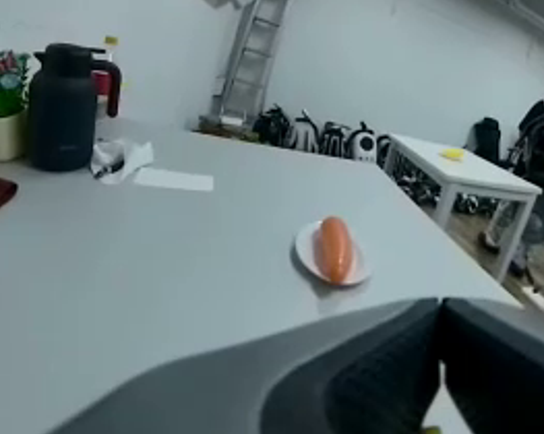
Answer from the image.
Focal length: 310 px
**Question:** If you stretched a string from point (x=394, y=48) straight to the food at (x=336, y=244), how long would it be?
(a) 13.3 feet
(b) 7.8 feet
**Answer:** a

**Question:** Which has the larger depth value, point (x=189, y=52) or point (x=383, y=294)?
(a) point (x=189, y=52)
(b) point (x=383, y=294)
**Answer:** a

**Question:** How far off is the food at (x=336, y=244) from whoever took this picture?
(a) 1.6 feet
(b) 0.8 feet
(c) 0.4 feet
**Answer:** a

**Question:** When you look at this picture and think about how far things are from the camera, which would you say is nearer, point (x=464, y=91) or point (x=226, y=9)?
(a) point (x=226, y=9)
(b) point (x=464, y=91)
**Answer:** a

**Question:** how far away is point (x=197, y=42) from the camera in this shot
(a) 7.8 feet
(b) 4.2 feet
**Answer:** a

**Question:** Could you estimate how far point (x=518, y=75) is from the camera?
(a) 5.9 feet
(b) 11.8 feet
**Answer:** b

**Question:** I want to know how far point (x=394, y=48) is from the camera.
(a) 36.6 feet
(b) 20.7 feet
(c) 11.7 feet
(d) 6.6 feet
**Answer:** c

